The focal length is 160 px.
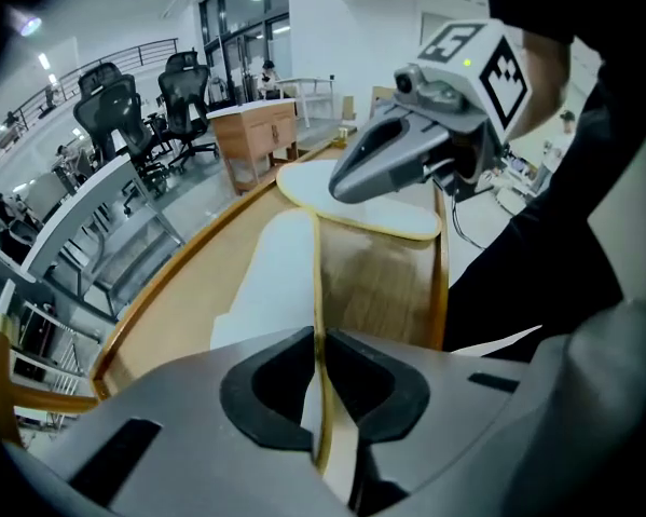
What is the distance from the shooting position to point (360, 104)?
2327 mm

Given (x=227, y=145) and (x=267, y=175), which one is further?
(x=267, y=175)

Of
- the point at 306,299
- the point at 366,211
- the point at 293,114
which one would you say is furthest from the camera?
the point at 293,114

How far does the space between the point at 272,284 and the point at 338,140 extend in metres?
0.411

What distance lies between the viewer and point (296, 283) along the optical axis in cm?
16.2

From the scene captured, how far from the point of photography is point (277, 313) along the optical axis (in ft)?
0.489

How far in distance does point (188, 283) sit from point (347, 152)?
223mm

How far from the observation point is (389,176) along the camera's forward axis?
112 millimetres

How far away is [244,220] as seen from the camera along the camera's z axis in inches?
8.37

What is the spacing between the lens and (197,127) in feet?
3.432

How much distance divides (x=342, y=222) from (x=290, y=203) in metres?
0.086

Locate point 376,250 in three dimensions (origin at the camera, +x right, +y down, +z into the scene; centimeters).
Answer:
(6.8, -0.9, 20.1)

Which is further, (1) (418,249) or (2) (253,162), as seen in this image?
(2) (253,162)

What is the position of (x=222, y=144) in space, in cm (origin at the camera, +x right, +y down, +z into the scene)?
(-77.0, -87.6, 96.7)

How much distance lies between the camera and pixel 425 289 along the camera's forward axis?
0.172 meters

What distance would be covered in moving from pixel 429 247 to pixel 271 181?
0.266m

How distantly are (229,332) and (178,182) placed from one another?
1675 millimetres

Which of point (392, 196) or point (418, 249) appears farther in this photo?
point (392, 196)

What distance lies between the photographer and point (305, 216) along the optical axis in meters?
0.217

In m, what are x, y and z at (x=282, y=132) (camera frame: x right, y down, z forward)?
(-0.329, -1.026, 1.095)

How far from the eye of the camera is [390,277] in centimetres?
18.1

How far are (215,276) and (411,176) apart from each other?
0.215m

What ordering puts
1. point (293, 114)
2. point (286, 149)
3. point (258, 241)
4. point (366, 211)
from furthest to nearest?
point (286, 149) → point (293, 114) → point (366, 211) → point (258, 241)
